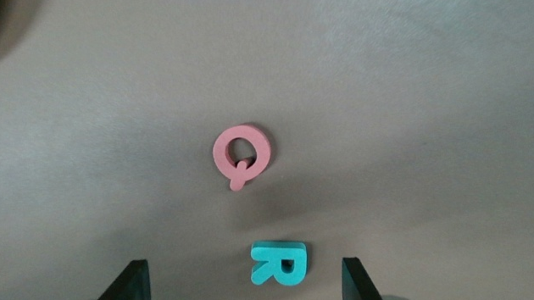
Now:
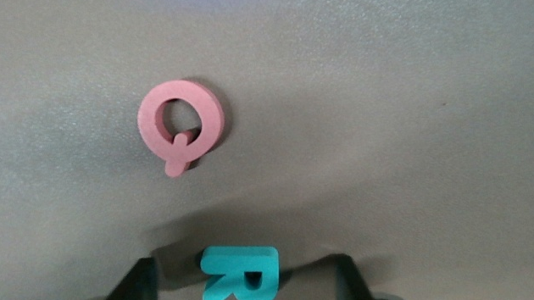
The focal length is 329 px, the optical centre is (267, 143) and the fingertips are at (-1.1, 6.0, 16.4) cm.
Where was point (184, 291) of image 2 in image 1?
[237, 272]
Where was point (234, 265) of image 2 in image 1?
[274, 255]
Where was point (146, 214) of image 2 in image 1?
[213, 216]
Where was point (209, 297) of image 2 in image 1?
[256, 278]
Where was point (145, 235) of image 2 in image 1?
[210, 231]
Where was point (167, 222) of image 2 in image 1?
[228, 222]
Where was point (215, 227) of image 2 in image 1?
[262, 226]
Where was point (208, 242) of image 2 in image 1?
[257, 237]
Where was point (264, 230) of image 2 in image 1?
[296, 230]
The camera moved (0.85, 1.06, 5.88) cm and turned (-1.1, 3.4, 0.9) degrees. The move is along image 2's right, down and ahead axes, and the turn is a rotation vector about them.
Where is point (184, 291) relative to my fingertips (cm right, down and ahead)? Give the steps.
In image 1: (237, 272)
Lens distortion: small
Without the rotation = (237, 272) rotated by (1.1, -3.4, -0.9) degrees = (219, 266)
Disparity in x = 219 - 184 = 35 px
Pixels from centre = 219 - 267 = -48 px
Depth = (focal length · move right - pixels from centre · move ahead) / disparity = (329 · 0.85 - (-48) · 5.88) / 35 = (279.65 - (-282.24)) / 35 = 561.89 / 35 = 16.1 cm
Right of the camera = (x - centre x) · depth / focal length = (184 - 267) · 16.1 / 329 = -4.1 cm
Down from the camera = (y - centre y) · depth / focal length = (291 - 143) · 16.1 / 329 = 7.2 cm
Offset = (right, down, depth) - fingertips = (-4.1, 7.2, 16.1) - (-1.1, 6.0, 16.4) = (-3.0, 1.2, -0.3) cm
Between the fingers? maybe
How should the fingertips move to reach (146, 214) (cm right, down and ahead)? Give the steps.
In image 1: (213, 216)
Lens distortion: small
Without the rotation = (213, 216) rotated by (1.1, -3.4, -0.9) degrees = (194, 211)
Disparity in x = 194 - 146 = 48 px
Pixels from centre = 194 - 267 = -73 px
Depth = (focal length · move right - pixels from centre · move ahead) / disparity = (329 · 0.85 - (-73) · 5.88) / 48 = (279.65 - (-429.24)) / 48 = 708.89 / 48 = 14.8 cm
Right of the camera = (x - centre x) · depth / focal length = (146 - 267) · 14.8 / 329 = -5.4 cm
Down from the camera = (y - centre y) · depth / focal length = (214 - 143) · 14.8 / 329 = 3.2 cm
Offset = (right, down, depth) - fingertips = (-5.4, 3.2, 14.8) - (-1.1, 6.0, 16.4) = (-4.3, -2.8, -1.6) cm
Between the fingers? no
